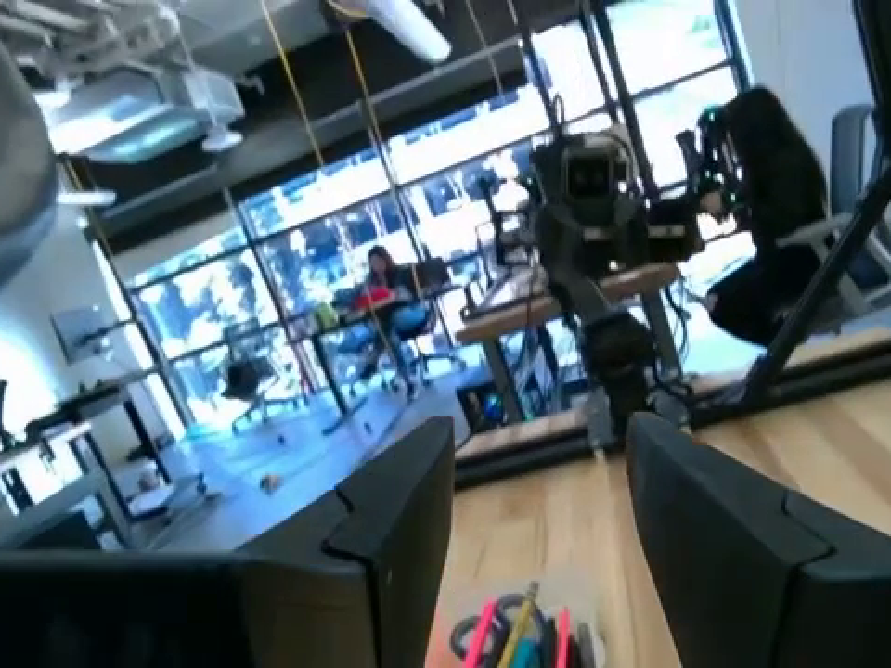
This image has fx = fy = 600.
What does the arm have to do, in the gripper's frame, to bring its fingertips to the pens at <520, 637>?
right: 0.012 metres, down: 0.293 metres, forward: 0.236 metres
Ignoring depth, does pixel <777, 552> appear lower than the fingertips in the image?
yes
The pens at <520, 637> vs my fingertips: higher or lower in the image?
lower
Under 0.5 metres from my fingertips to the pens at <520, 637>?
yes
